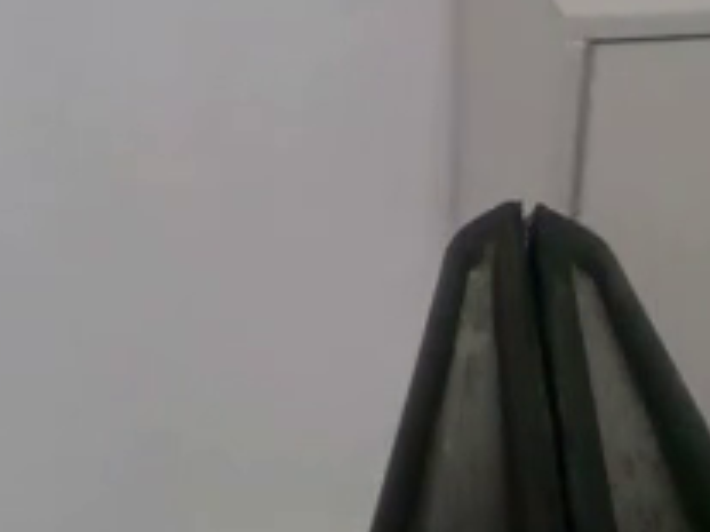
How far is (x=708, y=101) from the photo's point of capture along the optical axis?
35.2 cm

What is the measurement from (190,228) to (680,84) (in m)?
0.378

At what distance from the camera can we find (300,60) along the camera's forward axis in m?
0.612

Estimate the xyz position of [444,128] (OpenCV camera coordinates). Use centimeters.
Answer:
(5.1, -7.9, 64.0)

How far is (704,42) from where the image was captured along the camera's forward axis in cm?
34.0

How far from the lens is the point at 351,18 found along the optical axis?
0.599 metres

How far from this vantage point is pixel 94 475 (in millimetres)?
780

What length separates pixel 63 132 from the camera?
24.69 inches

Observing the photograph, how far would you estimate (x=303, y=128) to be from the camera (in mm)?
635

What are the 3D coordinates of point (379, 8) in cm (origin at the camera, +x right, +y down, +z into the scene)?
(1.3, -13.7, 59.8)

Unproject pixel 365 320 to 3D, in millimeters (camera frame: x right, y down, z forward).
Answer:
(7, 35, 714)

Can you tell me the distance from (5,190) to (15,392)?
0.502 ft

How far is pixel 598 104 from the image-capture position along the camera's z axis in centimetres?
34.9

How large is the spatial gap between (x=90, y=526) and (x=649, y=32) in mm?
606

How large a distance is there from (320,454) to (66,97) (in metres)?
0.307

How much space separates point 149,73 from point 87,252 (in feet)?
0.402

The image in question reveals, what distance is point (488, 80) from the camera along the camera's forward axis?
1.611ft
